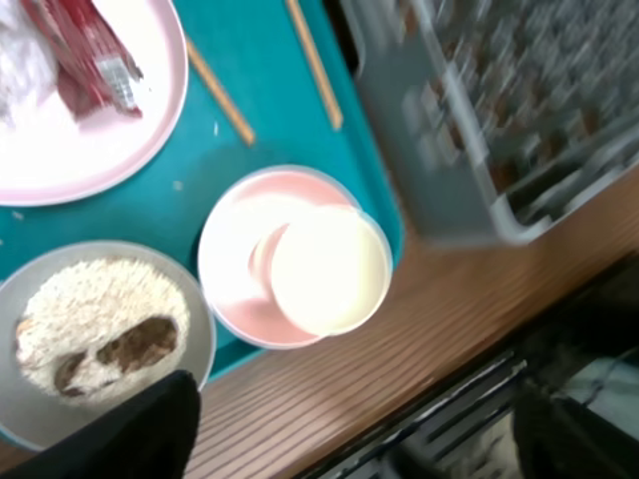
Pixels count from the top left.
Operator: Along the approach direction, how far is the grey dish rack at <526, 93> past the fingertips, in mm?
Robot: 372 millimetres
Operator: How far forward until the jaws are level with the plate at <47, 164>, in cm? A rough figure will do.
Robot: 19 centimetres
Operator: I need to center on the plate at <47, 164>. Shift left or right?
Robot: left
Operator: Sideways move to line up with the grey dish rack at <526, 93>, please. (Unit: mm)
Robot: 165 millimetres to the right
